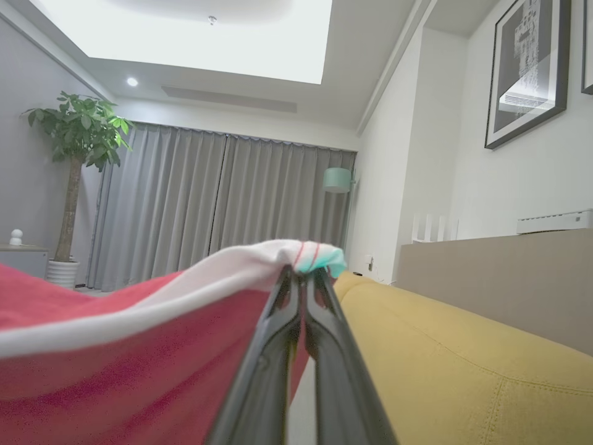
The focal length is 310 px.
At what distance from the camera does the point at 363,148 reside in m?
3.36

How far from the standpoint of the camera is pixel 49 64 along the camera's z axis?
2.84 metres

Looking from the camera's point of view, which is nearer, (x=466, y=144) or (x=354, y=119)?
(x=466, y=144)

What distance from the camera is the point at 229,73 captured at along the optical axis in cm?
301.8

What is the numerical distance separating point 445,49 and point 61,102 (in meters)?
3.32

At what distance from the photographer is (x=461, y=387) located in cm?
39.9

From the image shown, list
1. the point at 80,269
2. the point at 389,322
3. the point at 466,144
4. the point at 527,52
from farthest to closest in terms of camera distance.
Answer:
the point at 80,269
the point at 466,144
the point at 527,52
the point at 389,322

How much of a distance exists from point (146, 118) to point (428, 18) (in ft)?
10.68

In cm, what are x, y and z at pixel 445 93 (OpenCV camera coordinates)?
(83.9, -72.6, 175.4)

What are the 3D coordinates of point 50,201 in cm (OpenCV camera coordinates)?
(-239.7, -20.2, 297.7)

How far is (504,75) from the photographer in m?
1.32

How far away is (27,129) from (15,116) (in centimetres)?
14.5

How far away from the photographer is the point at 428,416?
43.1 cm

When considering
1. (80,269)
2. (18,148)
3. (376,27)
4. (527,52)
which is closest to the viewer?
(527,52)

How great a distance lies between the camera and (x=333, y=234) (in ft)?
12.06

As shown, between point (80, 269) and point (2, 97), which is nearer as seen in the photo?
point (2, 97)

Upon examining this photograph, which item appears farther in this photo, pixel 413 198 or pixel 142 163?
pixel 142 163

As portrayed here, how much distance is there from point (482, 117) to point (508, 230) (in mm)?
642

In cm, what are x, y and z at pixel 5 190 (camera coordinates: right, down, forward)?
(-241.0, -26.6, 249.9)

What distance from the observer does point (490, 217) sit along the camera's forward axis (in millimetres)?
1305

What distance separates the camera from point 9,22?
237.5 centimetres

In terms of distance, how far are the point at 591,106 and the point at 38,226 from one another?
12.670 feet

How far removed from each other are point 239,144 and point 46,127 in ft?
6.10
